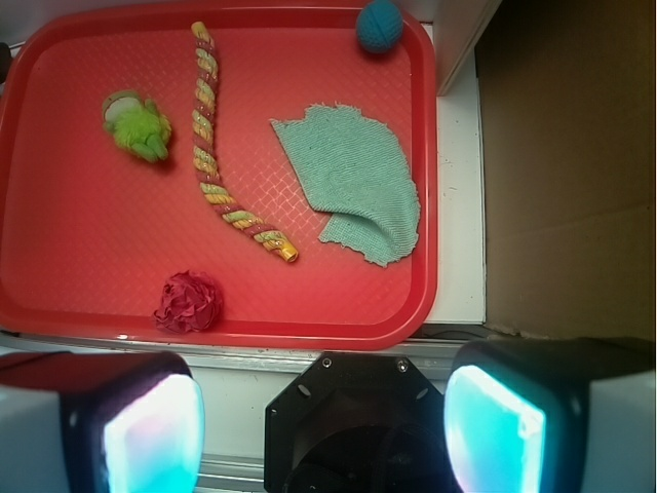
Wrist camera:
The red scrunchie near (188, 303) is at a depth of 9.9in.
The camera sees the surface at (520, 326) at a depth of 9.3in.
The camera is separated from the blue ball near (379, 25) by 10.8in.
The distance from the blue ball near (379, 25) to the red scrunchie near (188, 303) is 10.8in.
